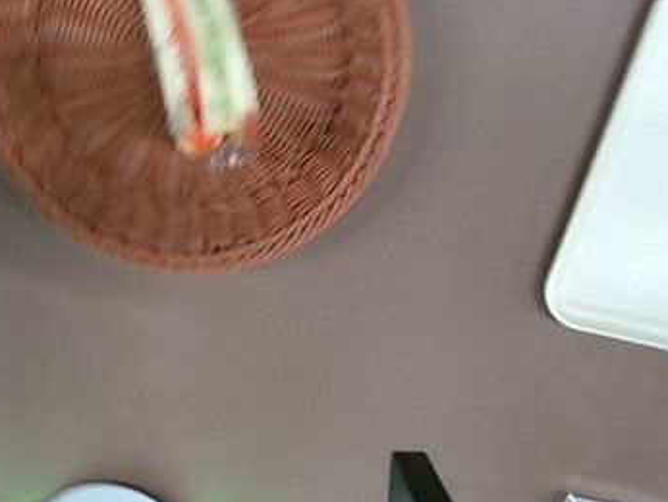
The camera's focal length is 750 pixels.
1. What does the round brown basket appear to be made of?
It appears to be made of woven wicker.
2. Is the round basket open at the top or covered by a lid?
The basket is open at the top.
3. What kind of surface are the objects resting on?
A plain grey-brown surface
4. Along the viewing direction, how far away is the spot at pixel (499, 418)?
The spot at pixel (499, 418) sits about 63.9 cm away.
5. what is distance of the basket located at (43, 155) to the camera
Close to 51.1 cm.
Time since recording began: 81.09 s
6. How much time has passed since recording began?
81.09 seconds have passed since recording began.
